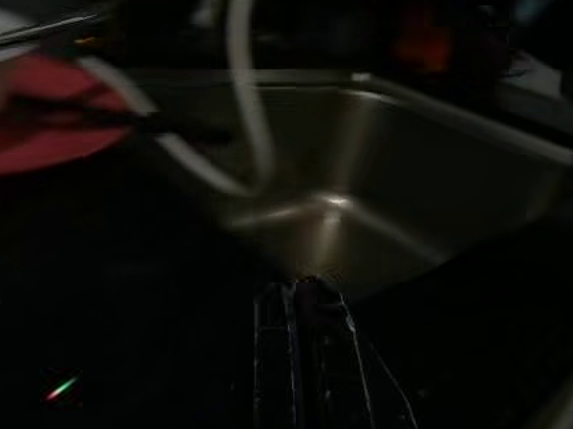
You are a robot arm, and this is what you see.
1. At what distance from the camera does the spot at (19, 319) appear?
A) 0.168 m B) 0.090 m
A
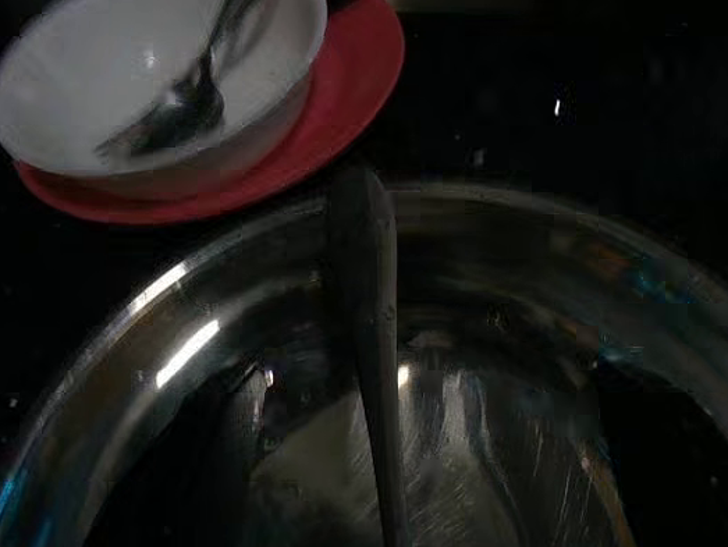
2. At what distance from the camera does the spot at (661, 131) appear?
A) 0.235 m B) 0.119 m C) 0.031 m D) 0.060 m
A
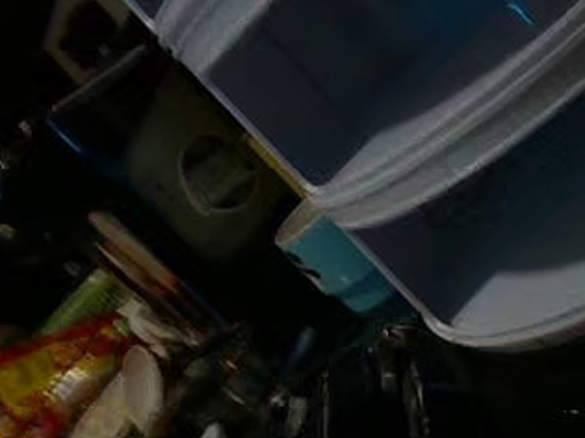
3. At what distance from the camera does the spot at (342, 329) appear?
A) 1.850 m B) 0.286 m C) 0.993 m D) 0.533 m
D
